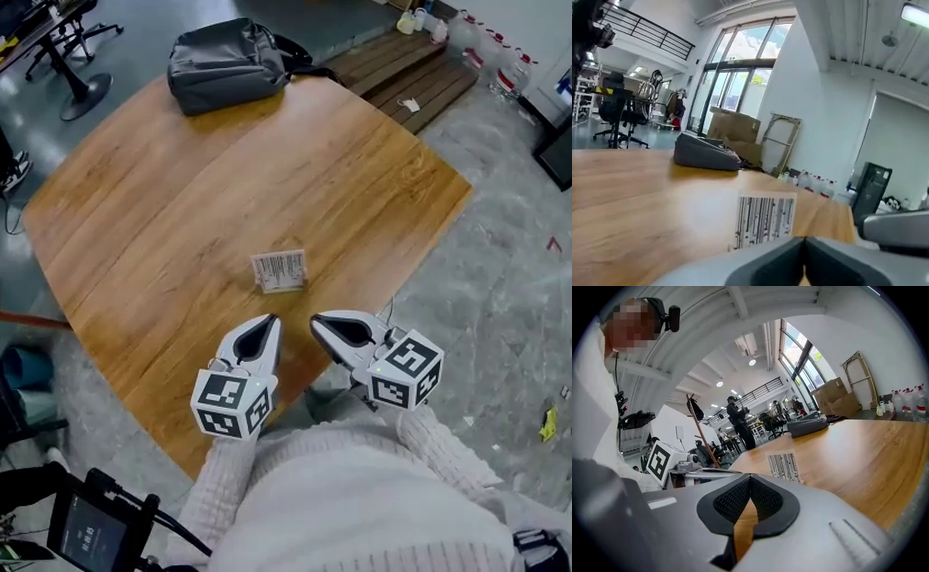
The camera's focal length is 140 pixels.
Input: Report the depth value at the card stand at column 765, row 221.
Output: 0.6 ft
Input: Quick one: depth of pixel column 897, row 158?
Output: 5.2 ft
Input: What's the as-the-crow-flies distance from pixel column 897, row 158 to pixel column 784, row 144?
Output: 7.5 ft
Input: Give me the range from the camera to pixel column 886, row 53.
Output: 4.5 ft
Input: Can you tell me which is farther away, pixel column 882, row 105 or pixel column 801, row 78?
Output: Pixel column 801, row 78
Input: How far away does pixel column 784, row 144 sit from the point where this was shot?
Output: 9.0 ft
